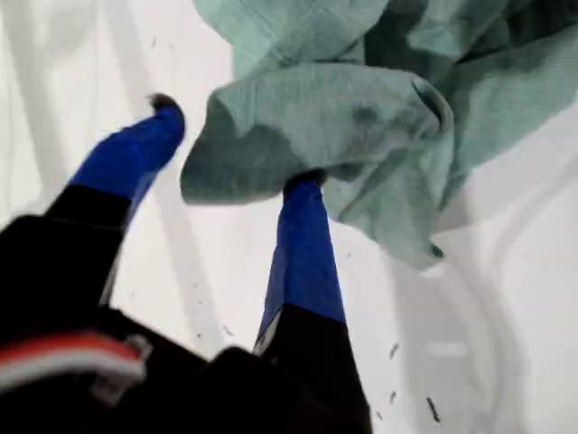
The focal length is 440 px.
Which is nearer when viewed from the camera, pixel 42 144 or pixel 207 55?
pixel 207 55

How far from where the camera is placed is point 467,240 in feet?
0.741

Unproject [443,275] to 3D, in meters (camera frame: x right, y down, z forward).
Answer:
(0.084, 0.031, 0.237)

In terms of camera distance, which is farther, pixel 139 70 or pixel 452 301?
pixel 139 70

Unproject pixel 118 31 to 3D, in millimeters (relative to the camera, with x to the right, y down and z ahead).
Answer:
(-129, -143, 343)

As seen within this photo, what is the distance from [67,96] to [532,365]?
1.311 ft

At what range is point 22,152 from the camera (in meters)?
0.441

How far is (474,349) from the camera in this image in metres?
0.238

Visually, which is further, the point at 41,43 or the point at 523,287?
the point at 41,43

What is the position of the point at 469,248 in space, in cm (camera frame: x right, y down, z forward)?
(9.3, 1.6, 22.6)

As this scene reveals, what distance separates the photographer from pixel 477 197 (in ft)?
0.716

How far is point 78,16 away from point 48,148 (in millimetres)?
125

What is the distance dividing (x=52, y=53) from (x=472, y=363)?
0.406m

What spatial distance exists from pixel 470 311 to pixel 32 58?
0.418 meters

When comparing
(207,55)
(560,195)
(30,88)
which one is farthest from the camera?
(30,88)

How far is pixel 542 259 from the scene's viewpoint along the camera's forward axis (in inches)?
8.27

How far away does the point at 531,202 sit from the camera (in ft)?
0.682

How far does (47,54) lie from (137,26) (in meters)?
0.120

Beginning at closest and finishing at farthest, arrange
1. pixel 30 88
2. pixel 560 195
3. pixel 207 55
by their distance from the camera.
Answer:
pixel 560 195 → pixel 207 55 → pixel 30 88

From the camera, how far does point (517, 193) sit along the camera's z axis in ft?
0.687

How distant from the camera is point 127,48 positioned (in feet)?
1.121

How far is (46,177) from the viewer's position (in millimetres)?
429
